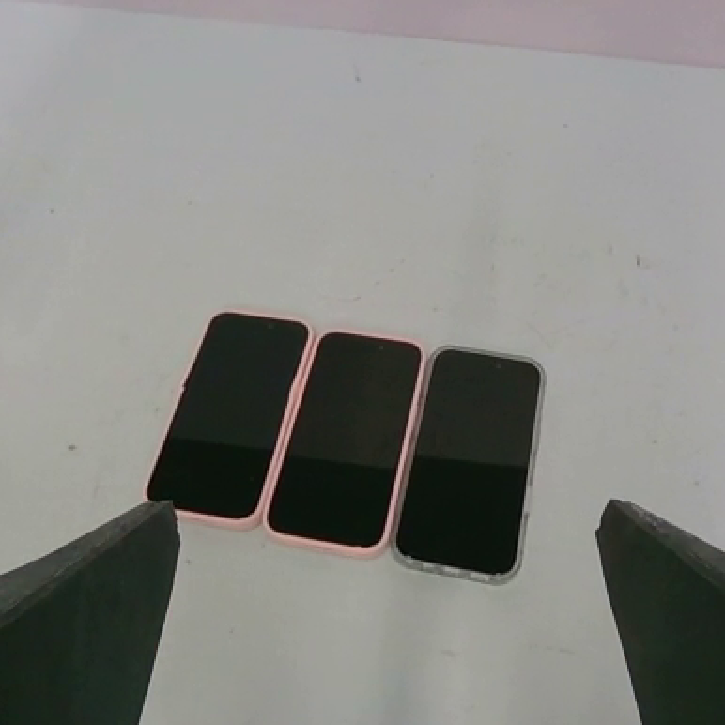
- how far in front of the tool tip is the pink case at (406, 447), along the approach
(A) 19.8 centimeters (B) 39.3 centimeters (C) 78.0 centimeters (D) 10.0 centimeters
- (A)
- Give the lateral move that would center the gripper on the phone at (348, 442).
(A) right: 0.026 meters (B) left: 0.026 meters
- (B)
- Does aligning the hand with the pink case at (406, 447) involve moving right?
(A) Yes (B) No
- (A)
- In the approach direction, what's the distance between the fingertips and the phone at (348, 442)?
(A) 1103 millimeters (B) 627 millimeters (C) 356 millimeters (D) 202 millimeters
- (D)
